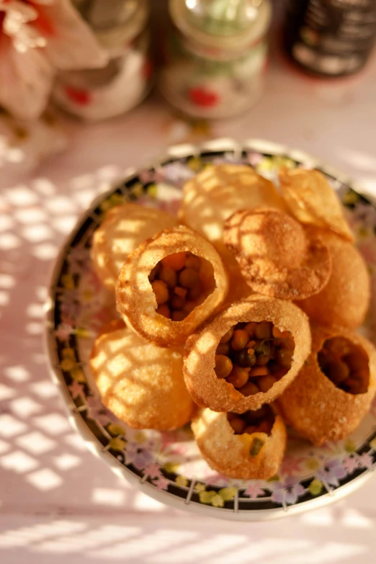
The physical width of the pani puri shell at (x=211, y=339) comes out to 52 mm.
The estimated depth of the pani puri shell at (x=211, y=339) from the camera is 306 mm.
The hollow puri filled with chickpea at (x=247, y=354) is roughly 52 mm across.
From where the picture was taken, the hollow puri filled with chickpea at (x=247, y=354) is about 309 mm away.
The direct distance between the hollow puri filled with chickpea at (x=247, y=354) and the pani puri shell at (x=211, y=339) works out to 15 mm.
